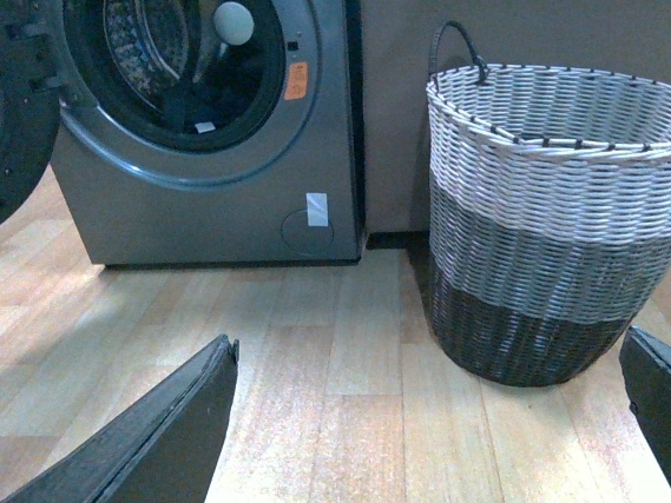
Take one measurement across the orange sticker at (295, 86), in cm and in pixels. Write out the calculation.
True size ~ 6.1 cm
Opposite edges: (295, 63), (295, 99)
Apparent size = 99 - 63 = 36 px
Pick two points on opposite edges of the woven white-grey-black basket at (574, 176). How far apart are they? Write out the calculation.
True size ~ 54.8 cm
Opposite edges: (521, 384), (596, 71)
Apparent size = sqrt((596 - 521)**2 + (384 - 71)**2) = 322 px
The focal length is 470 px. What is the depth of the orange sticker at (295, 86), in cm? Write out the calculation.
Distance from the camera = focal length * true size / apparent size = 470 * 6.1 / 36 = 79.6 cm
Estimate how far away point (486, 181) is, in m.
0.603
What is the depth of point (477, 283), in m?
0.701
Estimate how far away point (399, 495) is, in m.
0.613
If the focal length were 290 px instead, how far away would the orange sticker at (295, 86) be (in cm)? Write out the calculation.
Distance from the camera = focal length * true size / apparent size = 290 * 6.1 / 36 = 49.1 cm
